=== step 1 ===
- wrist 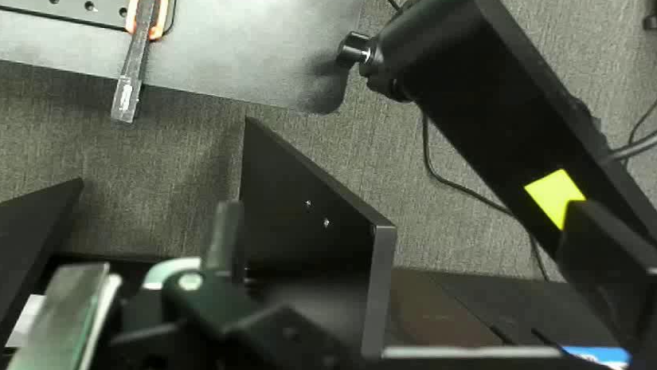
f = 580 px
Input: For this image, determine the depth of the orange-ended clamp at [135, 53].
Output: 17.5 inches from the camera.
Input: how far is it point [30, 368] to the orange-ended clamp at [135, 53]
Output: Best guess: 15.4 inches.
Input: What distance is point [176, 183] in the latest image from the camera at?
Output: Its depth is about 49.0 inches.
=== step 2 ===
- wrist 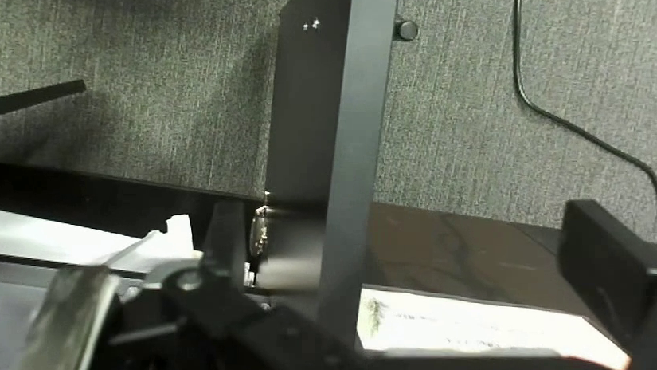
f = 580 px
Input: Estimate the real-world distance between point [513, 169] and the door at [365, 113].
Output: Roughly 38.4 inches in a straight line.
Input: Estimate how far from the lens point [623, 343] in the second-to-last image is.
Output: Its depth is about 5.3 inches.
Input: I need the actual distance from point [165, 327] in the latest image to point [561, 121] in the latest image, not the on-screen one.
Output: Roughly 45.4 inches.
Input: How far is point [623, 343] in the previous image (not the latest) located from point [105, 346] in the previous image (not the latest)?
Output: 4.3 inches
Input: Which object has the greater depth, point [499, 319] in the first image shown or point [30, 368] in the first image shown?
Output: Point [499, 319] in the first image shown, it's more distant.
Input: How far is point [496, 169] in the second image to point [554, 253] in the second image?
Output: My estimate is 11.3 inches.
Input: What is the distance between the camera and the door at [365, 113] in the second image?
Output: Maybe 9.8 inches.
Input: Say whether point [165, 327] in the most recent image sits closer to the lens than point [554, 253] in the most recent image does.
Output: yes
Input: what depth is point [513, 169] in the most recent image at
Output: I'd estimate 45.8 inches.
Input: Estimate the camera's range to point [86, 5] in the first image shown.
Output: It's roughly 17.5 inches from the lens.
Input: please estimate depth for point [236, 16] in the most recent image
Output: I'd say 39.9 inches.
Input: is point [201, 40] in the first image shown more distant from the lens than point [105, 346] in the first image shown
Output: yes
